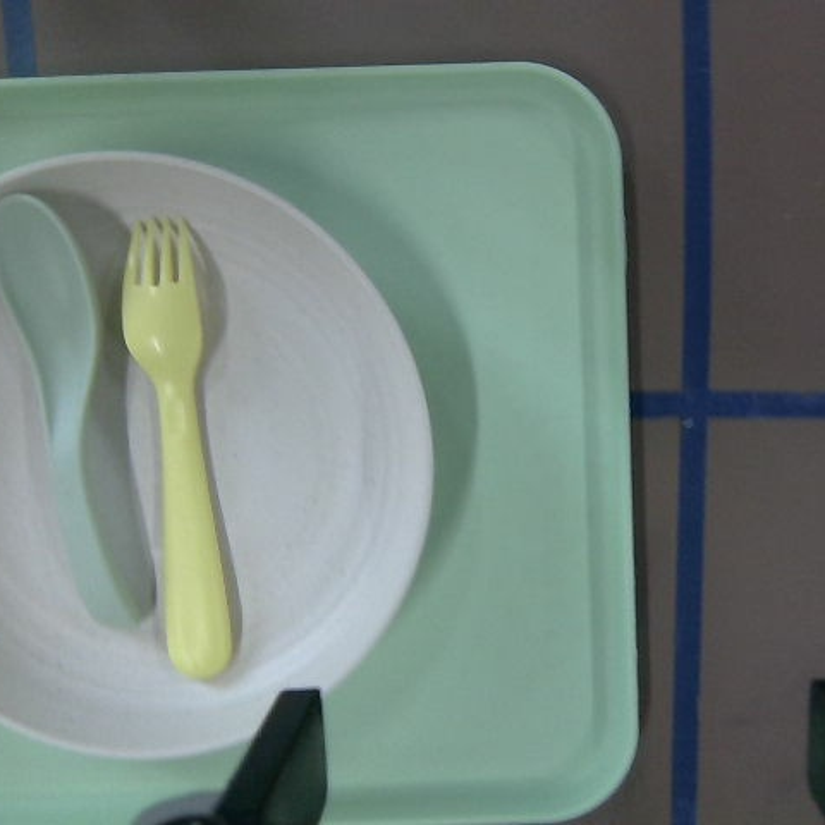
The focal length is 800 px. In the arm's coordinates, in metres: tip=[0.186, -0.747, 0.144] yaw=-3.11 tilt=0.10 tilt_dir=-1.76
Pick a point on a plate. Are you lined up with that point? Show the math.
Plate: pixel (317, 421)
Going straight down, the gripper lands at: (530, 572)
Error right in the image ≈ -0.075 m
Error up in the image ≈ 0.056 m
Image right, in the arm's axes = (cos(yaw), sin(yaw)) = (cos(-3.11), sin(-3.11)) = (-1.000, -0.032)
Image up, in the arm's axes = (-sin(yaw), cos(yaw)) = (0.032, -1.000)
Move = error right × image right + error up × image up = -0.075 × (-1.000, -0.032) + 0.056 × (0.032, -1.000) = (0.077, -0.054) m
Goal = tip + move = (0.186, -0.747) + (0.077, -0.054) = (0.263, -0.801) m
Length of the move = √(0.077² + (-0.054)²) = 0.094 m
Lined up (within 0.02 m)? 0.094 ≥ 0.02, so no
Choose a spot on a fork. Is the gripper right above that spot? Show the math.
Fork: pixel (160, 305)
Going straight down, the gripper lands at: (530, 572)
Error right in the image ≈ -0.122 m
Error up in the image ≈ 0.097 m
Image right, in the arm's axes = (cos(yaw), sin(yaw)) = (cos(-3.11), sin(-3.11)) = (-1.000, -0.032)
Image up, in the arm's axes = (-sin(yaw), cos(yaw)) = (0.032, -1.000)
Move = error right × image right + error up × image up = -0.122 × (-1.000, -0.032) + 0.097 × (0.032, -1.000) = (0.125, -0.093) m
Goal = tip + move = (0.186, -0.747) + (0.125, -0.093) = (0.311, -0.840) m
Length of the move = √(0.125² + (-0.093)²) = 0.156 m
Lined up (within 0.02 m)? 0.156 ≥ 0.02, so no
